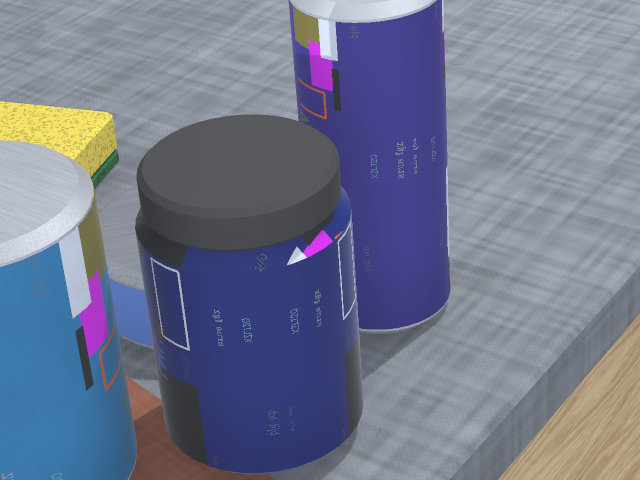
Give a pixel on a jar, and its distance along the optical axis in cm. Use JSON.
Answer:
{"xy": [251, 292], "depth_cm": 45.9}

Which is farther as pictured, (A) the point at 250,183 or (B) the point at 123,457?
(B) the point at 123,457

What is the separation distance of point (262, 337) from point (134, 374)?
106 millimetres

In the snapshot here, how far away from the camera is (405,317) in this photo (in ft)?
1.85

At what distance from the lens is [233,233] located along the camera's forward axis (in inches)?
17.76

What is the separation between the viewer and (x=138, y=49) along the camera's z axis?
798 mm

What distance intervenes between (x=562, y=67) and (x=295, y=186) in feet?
1.06

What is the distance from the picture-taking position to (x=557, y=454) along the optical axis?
176.9 centimetres

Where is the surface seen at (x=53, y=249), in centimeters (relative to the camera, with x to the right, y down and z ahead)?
(-7.7, 0.3, 43.8)

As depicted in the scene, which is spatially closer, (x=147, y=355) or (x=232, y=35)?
(x=147, y=355)

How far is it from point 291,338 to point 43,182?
0.09 m

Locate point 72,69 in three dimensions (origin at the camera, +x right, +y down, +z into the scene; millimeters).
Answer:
(-127, -88, 782)

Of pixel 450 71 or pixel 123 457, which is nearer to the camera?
pixel 123 457

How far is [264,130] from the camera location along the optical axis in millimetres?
489

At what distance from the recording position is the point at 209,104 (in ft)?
2.42

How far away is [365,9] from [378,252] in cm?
9.3

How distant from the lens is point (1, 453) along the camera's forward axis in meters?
0.46

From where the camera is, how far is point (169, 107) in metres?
0.74
